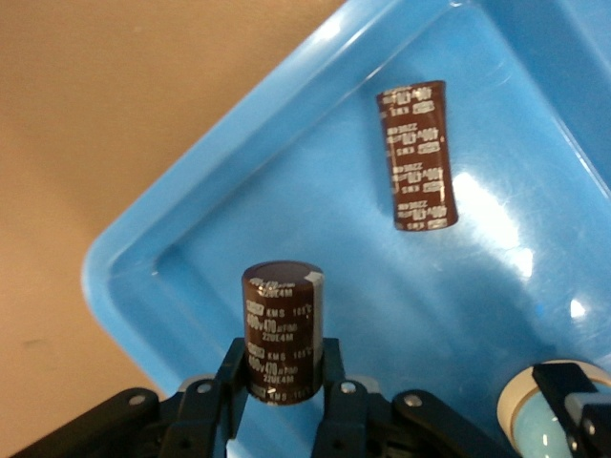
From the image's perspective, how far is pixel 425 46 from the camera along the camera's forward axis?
167mm

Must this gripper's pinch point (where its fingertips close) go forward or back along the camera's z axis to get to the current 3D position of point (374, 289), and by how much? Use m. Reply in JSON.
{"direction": "forward", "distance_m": 0.035}

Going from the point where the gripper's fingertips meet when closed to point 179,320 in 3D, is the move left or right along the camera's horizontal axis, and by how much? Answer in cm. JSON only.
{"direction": "left", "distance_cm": 6.4}

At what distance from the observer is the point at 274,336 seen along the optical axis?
122mm

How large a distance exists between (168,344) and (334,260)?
102 mm

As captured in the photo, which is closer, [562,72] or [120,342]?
[562,72]

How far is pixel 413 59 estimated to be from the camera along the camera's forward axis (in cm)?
16.9

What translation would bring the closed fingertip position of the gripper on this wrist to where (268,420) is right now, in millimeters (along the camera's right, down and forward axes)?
(-13, 47, 51)

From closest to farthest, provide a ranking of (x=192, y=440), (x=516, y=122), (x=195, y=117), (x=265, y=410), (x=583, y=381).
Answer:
1. (x=192, y=440)
2. (x=583, y=381)
3. (x=516, y=122)
4. (x=195, y=117)
5. (x=265, y=410)

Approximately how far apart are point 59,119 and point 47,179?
0.036 metres

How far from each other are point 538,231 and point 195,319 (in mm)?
190

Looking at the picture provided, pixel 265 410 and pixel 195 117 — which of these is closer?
pixel 195 117

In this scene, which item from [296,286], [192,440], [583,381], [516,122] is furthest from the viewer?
[516,122]

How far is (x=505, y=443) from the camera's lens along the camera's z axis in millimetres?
211

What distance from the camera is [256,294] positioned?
12.2 centimetres

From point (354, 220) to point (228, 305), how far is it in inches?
3.49

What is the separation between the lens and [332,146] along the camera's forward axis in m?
0.183

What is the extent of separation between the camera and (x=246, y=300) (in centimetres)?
12.7

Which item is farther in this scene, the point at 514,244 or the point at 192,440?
the point at 514,244

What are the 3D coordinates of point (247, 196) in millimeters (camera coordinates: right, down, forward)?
(-32, -20, 196)

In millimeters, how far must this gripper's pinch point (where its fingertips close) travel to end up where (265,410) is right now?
68

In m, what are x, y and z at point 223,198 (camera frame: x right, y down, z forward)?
(-0.045, -0.018, 0.197)

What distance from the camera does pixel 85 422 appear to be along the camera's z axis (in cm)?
9.9

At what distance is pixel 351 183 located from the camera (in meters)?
0.187

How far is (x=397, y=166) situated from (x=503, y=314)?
103 millimetres

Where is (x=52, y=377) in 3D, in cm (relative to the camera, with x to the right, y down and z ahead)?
(-17.5, 9.8, 25.0)
